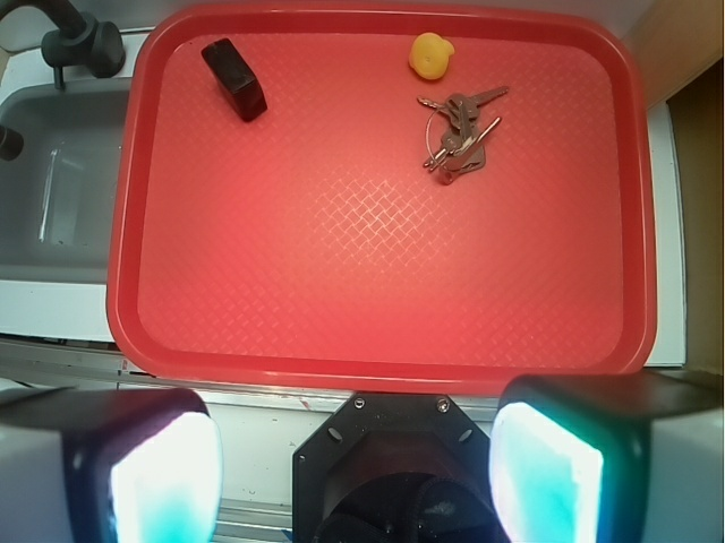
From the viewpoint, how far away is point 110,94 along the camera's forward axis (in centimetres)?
32.5

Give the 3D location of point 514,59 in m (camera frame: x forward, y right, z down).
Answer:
(0.301, 0.143, -0.183)

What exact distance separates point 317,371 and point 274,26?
28.6 cm

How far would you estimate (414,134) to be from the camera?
0.981 ft

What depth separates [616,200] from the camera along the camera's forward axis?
0.949ft

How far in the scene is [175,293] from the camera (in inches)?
11.64

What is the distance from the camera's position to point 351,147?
300mm

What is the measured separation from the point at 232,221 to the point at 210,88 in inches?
4.62

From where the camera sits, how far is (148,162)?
0.304 m

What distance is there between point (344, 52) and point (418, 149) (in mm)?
105

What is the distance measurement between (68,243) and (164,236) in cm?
13.7

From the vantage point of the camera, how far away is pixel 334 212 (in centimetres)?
29.6

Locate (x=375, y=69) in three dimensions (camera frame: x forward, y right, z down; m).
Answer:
(0.304, 0.026, -0.173)

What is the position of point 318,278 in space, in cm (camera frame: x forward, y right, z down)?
(29.2, -2.0, 0.1)

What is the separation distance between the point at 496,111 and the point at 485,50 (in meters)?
0.056

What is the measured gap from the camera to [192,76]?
30.9 centimetres

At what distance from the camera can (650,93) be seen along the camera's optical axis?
0.943 feet

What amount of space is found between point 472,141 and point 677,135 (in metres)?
0.191
